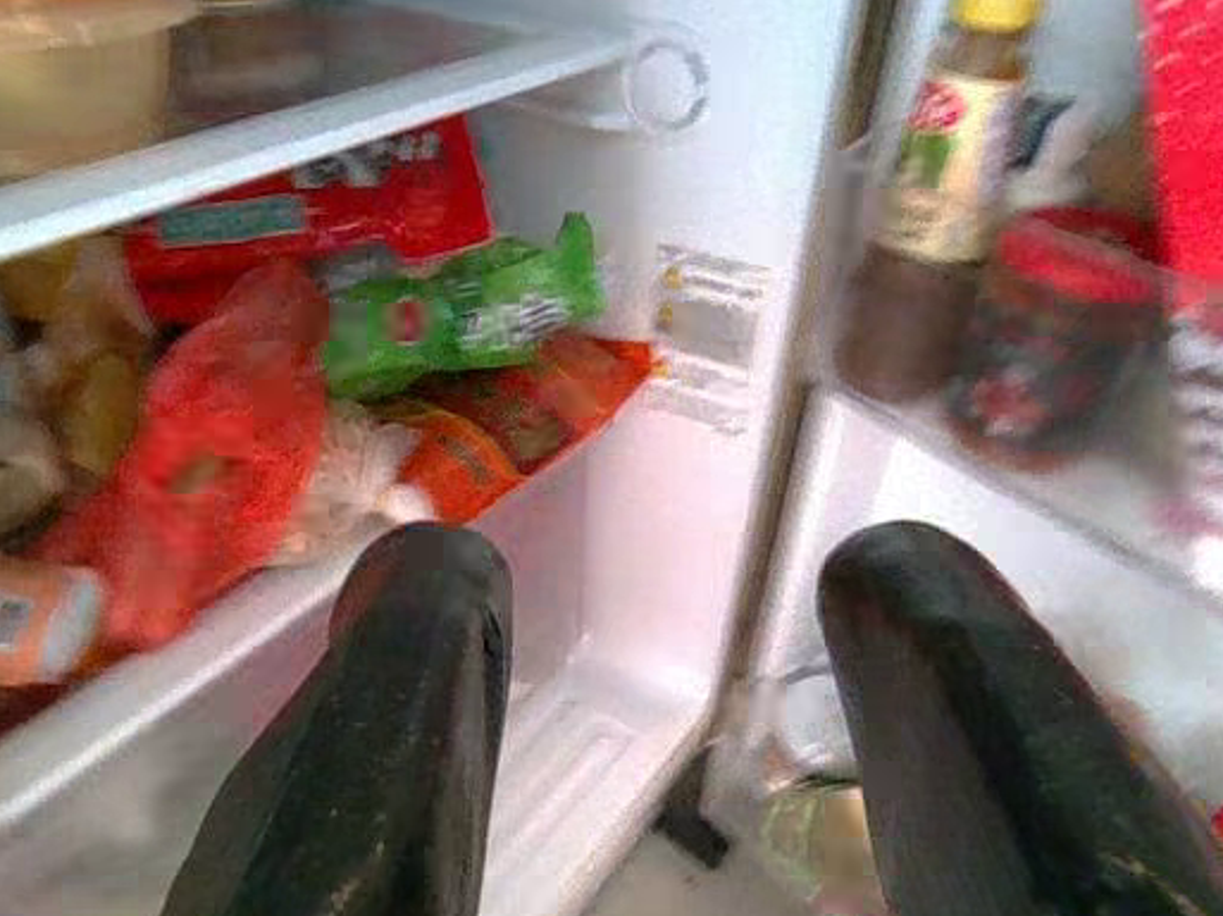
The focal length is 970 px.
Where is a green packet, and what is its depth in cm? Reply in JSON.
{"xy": [466, 304], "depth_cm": 50.9}
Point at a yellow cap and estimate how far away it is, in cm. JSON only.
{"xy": [997, 3], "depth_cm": 37.4}
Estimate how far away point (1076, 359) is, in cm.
39.2
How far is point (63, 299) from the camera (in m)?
0.433
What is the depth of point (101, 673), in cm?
42.3
